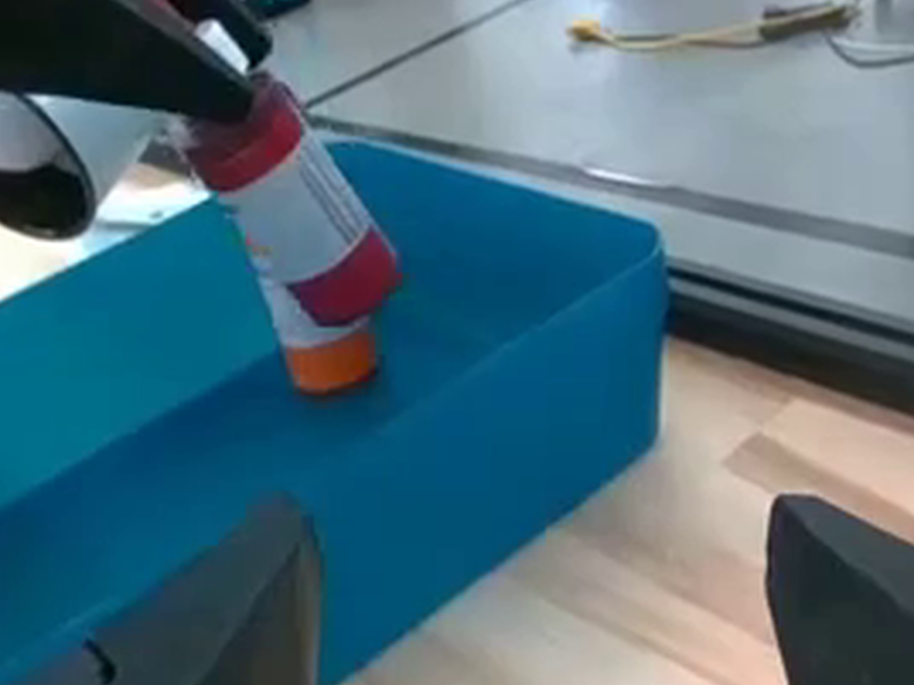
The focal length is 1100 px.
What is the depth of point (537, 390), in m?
0.290
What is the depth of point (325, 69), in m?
3.725
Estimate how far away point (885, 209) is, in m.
2.099
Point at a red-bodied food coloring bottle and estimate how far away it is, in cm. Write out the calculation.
Pixel: (295, 240)
Edges: (250, 241), (338, 176)
Size in the image = √((338 − 250)² + (241 − 176)²) = 109 px
Physical size ≈ 3.2 cm
Distance = focal length × physical size / size in the image = 1100 × 3.2 / 109 = 32.3 cm
